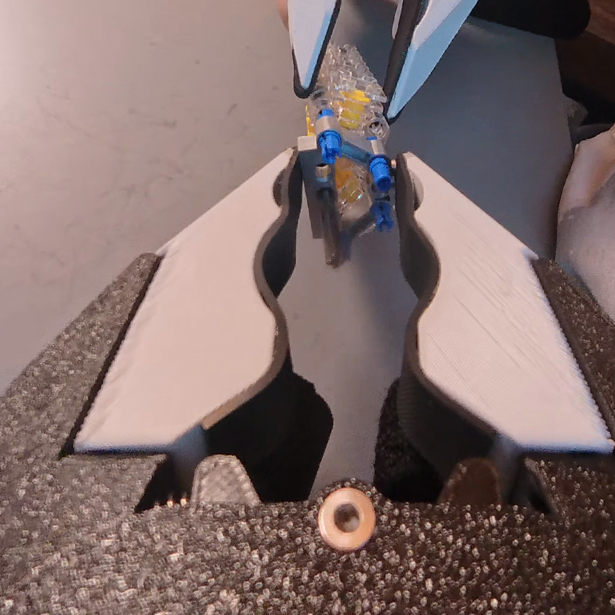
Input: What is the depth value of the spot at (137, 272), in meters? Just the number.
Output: 0.095
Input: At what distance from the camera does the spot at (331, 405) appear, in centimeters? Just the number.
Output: 18.2
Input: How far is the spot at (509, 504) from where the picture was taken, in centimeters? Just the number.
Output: 7.1
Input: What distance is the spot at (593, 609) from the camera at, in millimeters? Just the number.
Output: 50
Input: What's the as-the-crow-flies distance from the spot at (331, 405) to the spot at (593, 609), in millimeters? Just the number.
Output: 134
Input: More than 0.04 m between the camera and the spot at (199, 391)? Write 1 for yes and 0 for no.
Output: 1
